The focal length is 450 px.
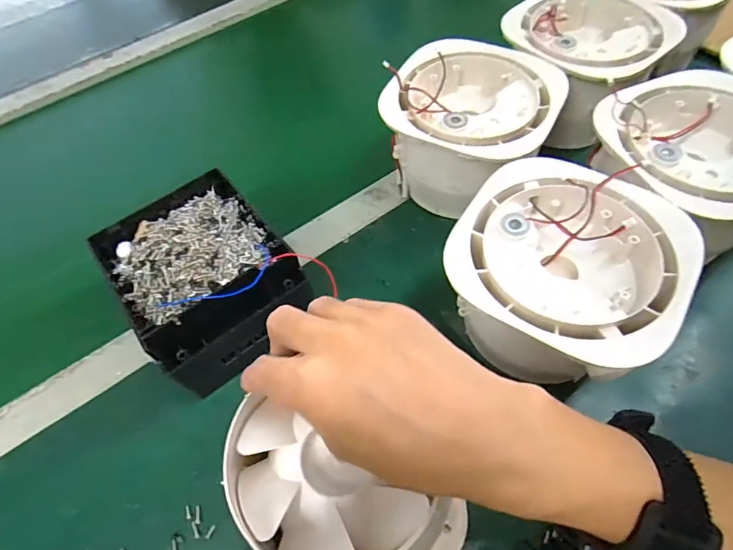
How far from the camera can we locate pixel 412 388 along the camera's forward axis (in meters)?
0.184

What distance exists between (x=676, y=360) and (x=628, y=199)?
13.1 centimetres

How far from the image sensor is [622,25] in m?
0.439

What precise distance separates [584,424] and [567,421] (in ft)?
0.034

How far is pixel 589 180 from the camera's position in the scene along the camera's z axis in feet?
1.031

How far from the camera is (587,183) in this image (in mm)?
310

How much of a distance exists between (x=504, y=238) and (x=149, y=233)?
269 millimetres

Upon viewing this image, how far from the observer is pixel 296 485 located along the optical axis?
0.236 meters

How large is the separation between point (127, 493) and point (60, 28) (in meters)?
0.803

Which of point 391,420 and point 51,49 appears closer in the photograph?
point 391,420

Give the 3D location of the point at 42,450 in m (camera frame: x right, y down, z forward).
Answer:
(-0.241, 0.130, 0.331)

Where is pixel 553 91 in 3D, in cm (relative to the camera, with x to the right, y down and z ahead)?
(15.7, -15.4, 37.4)

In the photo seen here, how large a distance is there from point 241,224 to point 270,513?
0.701 feet

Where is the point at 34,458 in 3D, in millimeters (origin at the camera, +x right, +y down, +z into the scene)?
(-244, 135, 328)

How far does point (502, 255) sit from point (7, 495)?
0.381 metres

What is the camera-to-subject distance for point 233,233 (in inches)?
13.80

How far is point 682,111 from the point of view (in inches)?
14.07

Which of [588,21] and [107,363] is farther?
[588,21]

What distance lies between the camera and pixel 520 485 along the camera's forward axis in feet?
0.576

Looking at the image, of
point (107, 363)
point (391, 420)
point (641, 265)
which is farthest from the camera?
point (107, 363)

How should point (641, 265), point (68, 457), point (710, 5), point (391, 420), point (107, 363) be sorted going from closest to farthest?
1. point (391, 420)
2. point (641, 265)
3. point (68, 457)
4. point (107, 363)
5. point (710, 5)

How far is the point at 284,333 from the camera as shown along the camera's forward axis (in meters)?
0.222
